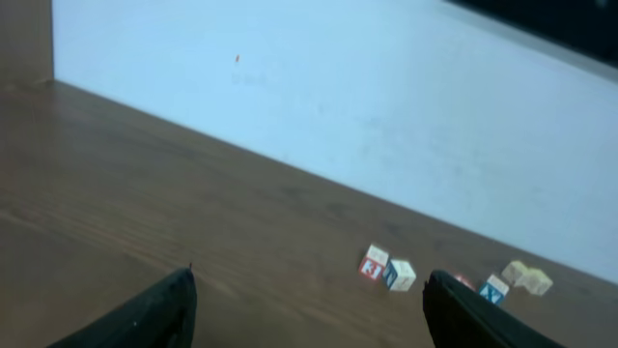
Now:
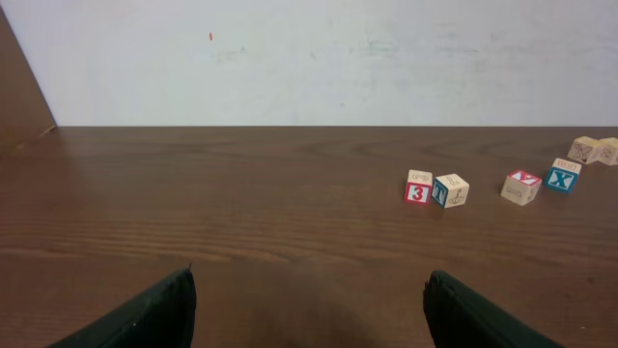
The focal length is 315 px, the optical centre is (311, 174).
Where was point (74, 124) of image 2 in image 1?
[72, 83]
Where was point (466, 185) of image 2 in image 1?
[414, 276]
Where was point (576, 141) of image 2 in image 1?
[512, 264]
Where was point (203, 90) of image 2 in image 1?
[211, 101]
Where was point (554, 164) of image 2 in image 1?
[488, 280]
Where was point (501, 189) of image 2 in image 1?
hidden
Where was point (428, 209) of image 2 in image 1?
[375, 286]
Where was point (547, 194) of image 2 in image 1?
hidden
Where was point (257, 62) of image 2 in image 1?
[270, 97]
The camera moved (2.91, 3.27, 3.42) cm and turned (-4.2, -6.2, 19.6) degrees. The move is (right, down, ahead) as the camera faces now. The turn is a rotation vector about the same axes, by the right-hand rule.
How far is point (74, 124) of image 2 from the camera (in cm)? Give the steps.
Match in image 1: (72, 83)
Lens distortion: small
Corrected for the turn = (72, 83) rotated by (4.2, 6.2, -19.6) degrees = (100, 141)
Disparity in x = 100 - 74 = 26 px
Pixels from centre = 100 - 311 = -211 px
Depth = (focal length × move right - pixels from centre × move ahead) / disparity = (315 × 2.91 - (-211) × 3.42) / 26 = (916.65 - (-721.62)) / 26 = 1638.27 / 26 = 63.0 cm
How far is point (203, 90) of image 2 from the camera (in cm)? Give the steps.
Match in image 1: (211, 101)
Lens distortion: small
Corrected for the turn = (211, 101) rotated by (4.2, 6.2, -19.6) degrees = (224, 111)
Disparity in x = 224 - 203 = 21 px
Pixels from centre = 224 - 311 = -87 px
Depth = (focal length × move right - pixels from centre × move ahead) / disparity = (315 × 2.91 - (-87) × 3.42) / 21 = (916.65 - (-297.54)) / 21 = 1214.19 / 21 = 57.8 cm
